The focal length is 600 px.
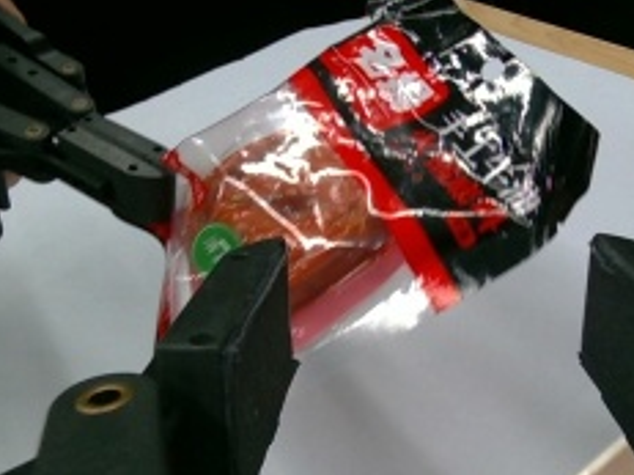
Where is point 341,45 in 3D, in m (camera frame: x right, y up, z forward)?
(0.009, 0.065, 0.203)

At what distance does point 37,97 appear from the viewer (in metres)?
0.226

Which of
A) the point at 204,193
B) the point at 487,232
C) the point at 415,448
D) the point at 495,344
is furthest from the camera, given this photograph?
the point at 495,344

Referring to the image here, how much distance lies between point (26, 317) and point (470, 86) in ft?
1.008

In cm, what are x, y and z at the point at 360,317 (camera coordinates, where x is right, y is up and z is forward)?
(1.3, -2.3, 17.6)

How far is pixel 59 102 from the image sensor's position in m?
0.222

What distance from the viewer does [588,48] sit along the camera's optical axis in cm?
50.1

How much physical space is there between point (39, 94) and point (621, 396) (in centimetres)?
21.5

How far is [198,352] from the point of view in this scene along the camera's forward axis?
2.74 inches

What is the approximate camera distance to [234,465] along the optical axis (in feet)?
0.238

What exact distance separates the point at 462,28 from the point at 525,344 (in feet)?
0.519

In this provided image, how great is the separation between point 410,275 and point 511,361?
0.132 metres

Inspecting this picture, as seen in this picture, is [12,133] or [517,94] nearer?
[517,94]

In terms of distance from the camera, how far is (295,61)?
570 millimetres

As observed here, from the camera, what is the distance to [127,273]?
0.387m

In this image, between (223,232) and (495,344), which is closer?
(223,232)

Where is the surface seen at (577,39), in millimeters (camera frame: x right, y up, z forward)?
(238, 180, 518)

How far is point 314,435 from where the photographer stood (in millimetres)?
271

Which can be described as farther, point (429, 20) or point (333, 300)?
point (429, 20)

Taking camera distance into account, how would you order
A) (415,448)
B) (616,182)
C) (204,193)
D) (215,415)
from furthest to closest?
(616,182)
(415,448)
(204,193)
(215,415)

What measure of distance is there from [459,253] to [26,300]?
12.25 inches

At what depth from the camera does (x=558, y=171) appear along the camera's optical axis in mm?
171

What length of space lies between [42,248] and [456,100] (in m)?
0.335
